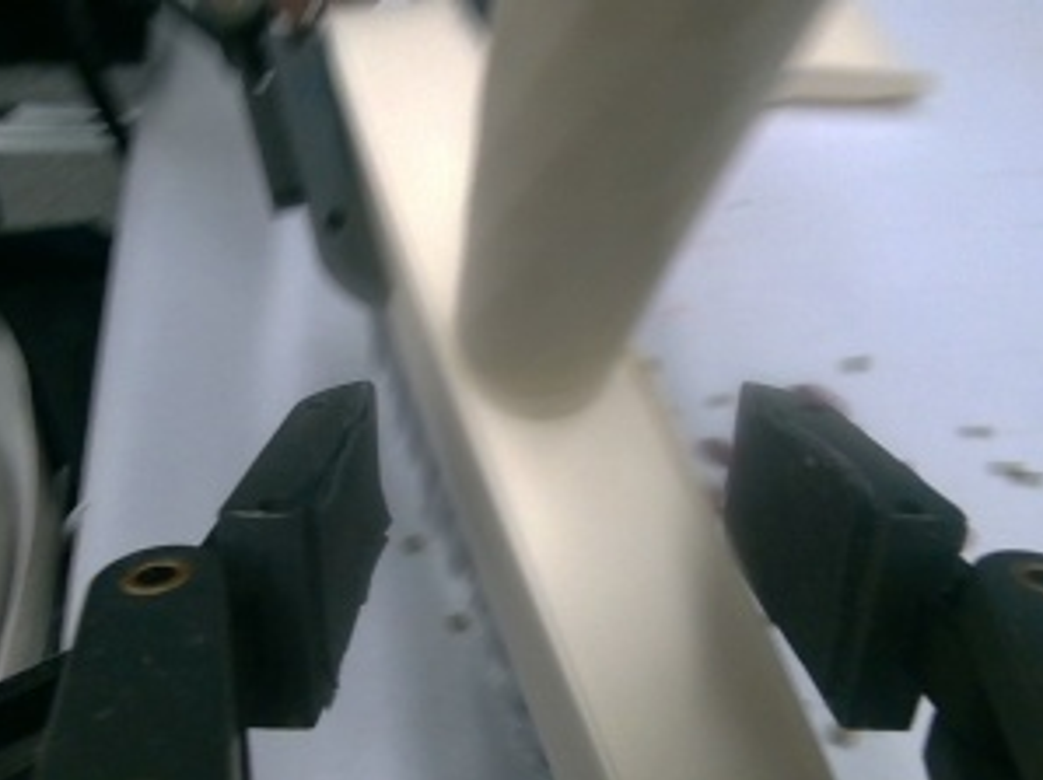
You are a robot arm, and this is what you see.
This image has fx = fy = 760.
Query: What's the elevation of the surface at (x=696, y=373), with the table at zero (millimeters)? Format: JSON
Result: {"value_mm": 0}
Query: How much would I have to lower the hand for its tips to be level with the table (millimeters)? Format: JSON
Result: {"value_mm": 95}
